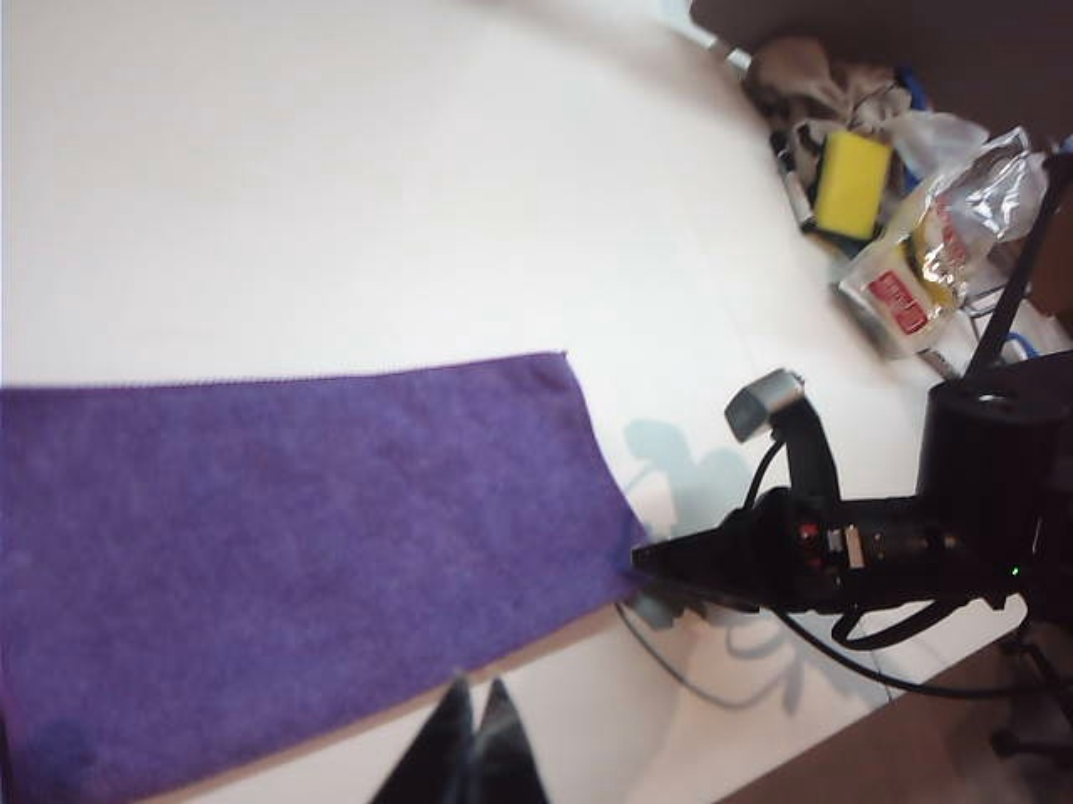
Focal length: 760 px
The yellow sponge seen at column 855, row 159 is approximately 3 inches in width.
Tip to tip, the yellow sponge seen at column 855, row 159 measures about 4 inches.
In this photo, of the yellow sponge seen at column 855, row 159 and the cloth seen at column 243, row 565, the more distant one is the yellow sponge.
